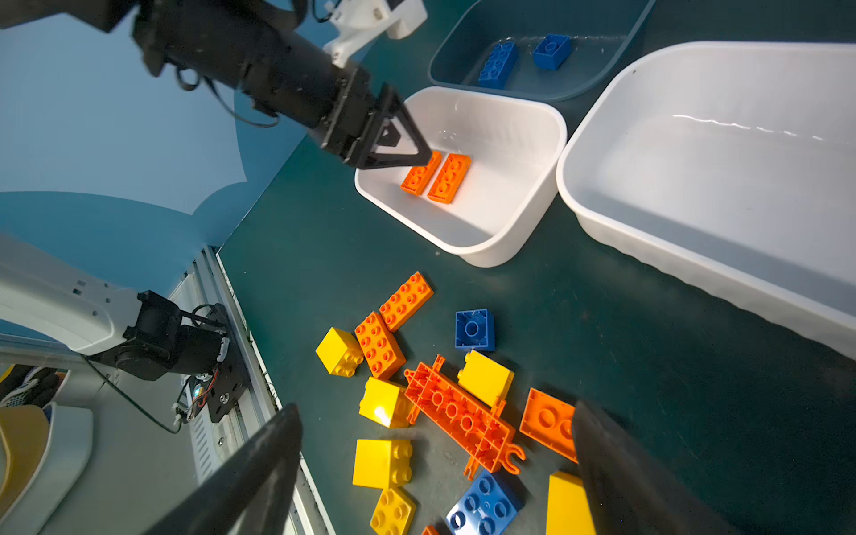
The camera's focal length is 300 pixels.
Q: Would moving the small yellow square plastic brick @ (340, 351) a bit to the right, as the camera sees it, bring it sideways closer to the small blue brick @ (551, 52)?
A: yes
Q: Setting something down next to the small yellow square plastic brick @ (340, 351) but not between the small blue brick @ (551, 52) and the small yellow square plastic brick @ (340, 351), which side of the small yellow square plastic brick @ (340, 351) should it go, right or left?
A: left
